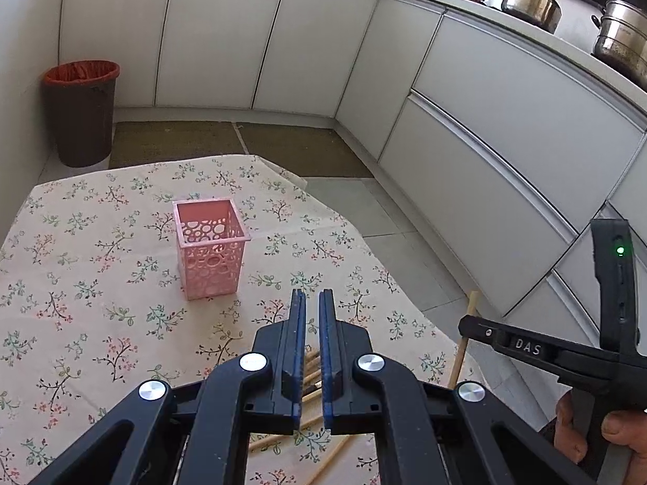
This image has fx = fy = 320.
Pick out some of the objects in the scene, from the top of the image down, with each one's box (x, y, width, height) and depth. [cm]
- brown trash can: [42, 60, 78, 108], 68.3 cm
- brown floor mat: [109, 121, 135, 47], 100.5 cm
- brown floor mat: [238, 123, 135, 55], 129.1 cm
- pink plastic basket: [173, 198, 78, 102], 39.5 cm

